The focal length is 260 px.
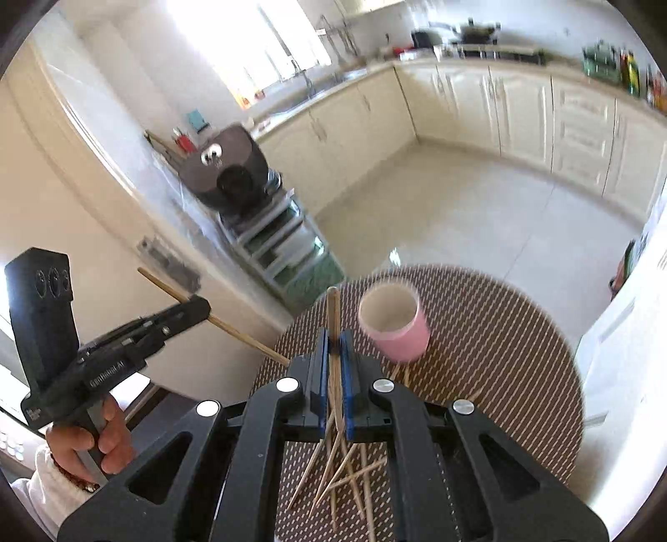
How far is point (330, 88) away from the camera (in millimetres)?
1530

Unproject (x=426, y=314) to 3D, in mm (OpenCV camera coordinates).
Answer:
(154, 71, 399)

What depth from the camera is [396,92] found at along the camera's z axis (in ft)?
5.34

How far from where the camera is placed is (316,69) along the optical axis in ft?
5.68

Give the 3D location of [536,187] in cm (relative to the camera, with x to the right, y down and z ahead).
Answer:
(131.5, -54.3, 119.9)

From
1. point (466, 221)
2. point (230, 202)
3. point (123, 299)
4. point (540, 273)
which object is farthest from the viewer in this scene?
point (466, 221)

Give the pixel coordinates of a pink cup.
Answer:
[394, 327]

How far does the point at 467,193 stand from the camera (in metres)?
1.43

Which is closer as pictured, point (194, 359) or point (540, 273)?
point (194, 359)

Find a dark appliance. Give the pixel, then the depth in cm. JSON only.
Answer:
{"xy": [234, 170], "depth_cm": 73.7}

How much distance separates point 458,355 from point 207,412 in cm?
36.6

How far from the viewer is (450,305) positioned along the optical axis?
0.39 metres

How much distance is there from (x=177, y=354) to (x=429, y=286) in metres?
0.49

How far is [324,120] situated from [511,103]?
1230 mm

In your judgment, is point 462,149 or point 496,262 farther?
point 462,149

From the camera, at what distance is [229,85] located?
1.52 m

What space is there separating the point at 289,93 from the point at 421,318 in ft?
7.09

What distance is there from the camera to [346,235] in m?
1.67

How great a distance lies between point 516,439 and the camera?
222 millimetres
